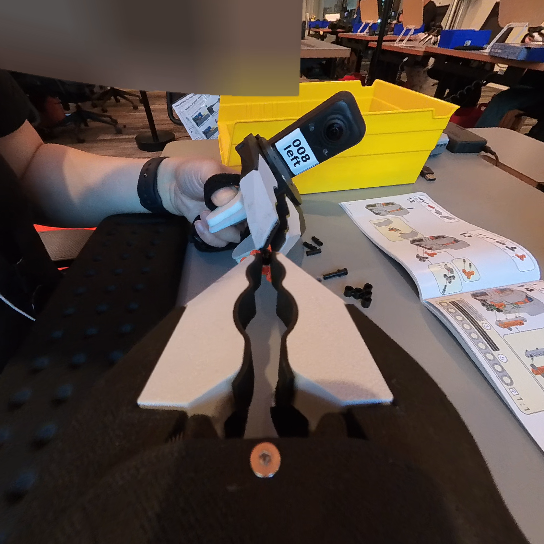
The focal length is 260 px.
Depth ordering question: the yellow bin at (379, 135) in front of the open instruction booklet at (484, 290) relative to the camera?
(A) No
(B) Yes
A

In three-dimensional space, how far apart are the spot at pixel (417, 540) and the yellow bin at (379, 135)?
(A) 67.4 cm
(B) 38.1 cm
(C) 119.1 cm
B

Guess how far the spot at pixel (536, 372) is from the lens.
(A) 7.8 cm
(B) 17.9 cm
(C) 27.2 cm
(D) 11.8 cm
B

